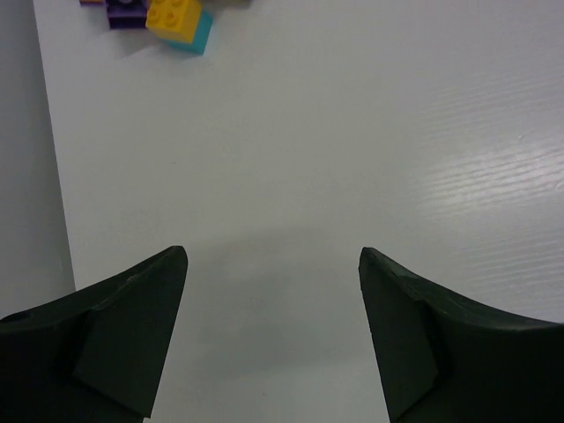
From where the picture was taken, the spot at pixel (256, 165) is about 278 mm away.
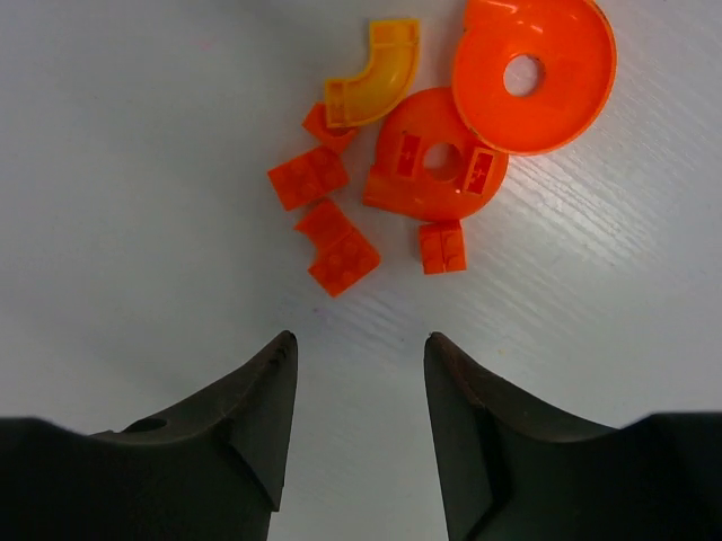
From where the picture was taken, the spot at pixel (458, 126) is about 147 mm away.
